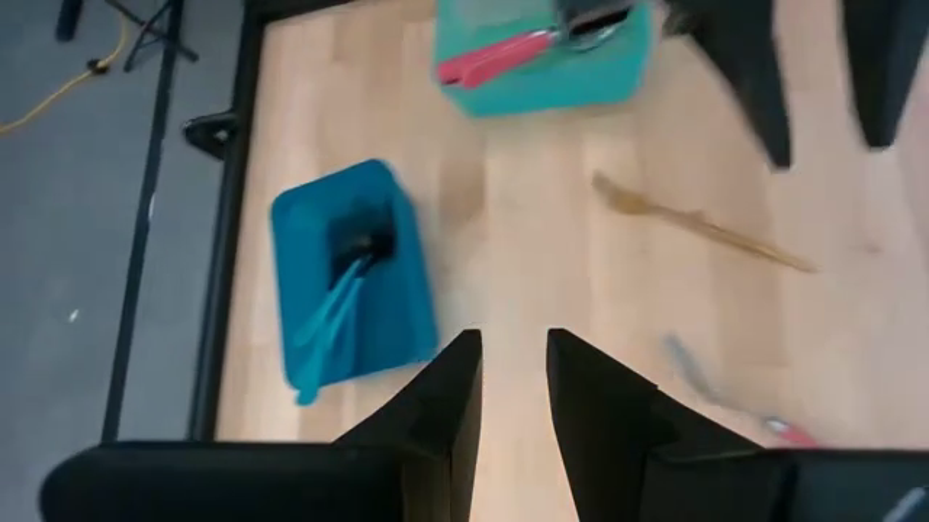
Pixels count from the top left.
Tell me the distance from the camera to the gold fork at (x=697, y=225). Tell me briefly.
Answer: The depth is 38.7 centimetres.
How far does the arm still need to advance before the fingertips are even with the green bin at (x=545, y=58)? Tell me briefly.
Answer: About 35.0 centimetres, forward only.
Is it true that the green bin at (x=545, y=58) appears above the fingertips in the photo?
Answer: Yes.
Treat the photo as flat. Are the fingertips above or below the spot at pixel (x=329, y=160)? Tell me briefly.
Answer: In the photo, the fingertips are below the spot at pixel (x=329, y=160).
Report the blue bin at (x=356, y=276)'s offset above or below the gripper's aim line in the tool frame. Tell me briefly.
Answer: Go 10.4 centimetres down.
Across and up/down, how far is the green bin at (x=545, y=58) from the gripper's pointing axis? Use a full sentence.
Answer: The gripper should go 5.5 centimetres to the right and 8.6 centimetres up.
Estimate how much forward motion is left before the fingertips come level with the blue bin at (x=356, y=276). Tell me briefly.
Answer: 31.4 centimetres.
